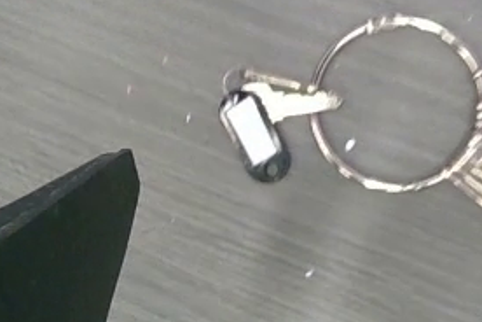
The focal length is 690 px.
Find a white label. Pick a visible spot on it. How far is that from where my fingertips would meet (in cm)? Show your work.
Where the fingertips would meet: at (319, 180), depth ≈ 14.9 cm
White label: at (247, 119), depth ≈ 32.9 cm
Ahead = object depth - fingertip depth = 32.9 - 14.9 = 18.0 cm
Right of the fingertips ≈ -3.8 cm
Down from the fingertips ≈ -0.7 cm
Straight-line distance = √(ahead² + right² + down²) = √(18.0² + (-3.8)² + (-0.7)²) = 18.4 cm
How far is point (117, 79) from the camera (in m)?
0.341
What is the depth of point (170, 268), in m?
0.320
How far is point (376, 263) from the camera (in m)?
0.311
